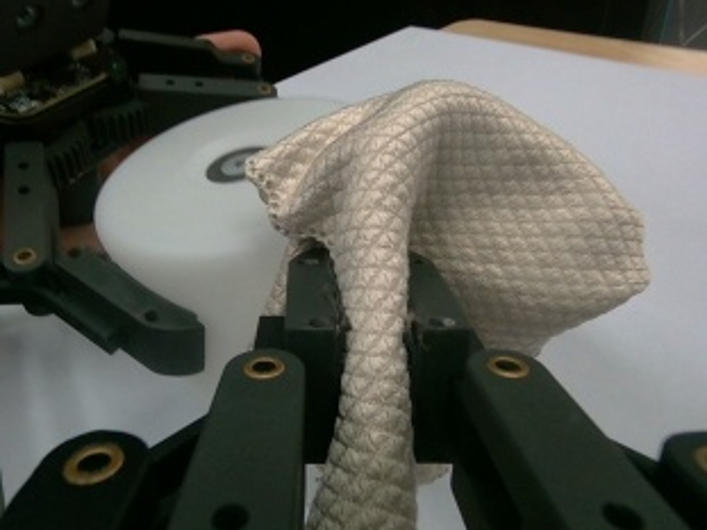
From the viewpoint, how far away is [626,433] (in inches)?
7.41

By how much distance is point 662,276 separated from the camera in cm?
24.1

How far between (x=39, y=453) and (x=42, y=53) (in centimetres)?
17.4

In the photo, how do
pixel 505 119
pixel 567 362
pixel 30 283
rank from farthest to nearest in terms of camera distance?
1. pixel 567 362
2. pixel 30 283
3. pixel 505 119

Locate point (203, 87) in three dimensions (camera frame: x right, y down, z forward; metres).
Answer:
(-0.060, -0.071, 0.193)

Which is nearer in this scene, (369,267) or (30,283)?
(369,267)

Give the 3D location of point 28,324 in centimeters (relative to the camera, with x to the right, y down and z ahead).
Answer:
(-19.8, 3.6, 28.6)

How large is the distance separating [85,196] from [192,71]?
0.071 metres

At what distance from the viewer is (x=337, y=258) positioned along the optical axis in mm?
91

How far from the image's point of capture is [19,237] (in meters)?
0.137

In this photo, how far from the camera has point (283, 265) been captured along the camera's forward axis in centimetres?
10.4

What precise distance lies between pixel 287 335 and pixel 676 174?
30.2 cm

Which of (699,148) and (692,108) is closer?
(699,148)

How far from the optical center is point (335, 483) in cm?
7.3

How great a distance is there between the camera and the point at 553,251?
0.109m

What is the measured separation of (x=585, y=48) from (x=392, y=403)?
54.0 centimetres

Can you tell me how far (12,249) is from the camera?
0.442 feet

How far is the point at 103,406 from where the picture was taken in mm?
233

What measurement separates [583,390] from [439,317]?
0.502 ft

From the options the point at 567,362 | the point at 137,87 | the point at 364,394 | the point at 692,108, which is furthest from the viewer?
the point at 692,108

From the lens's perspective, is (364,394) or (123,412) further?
(123,412)

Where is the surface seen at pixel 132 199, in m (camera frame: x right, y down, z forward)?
(-0.060, -0.018, 0.131)

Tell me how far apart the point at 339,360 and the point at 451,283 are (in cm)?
4.6
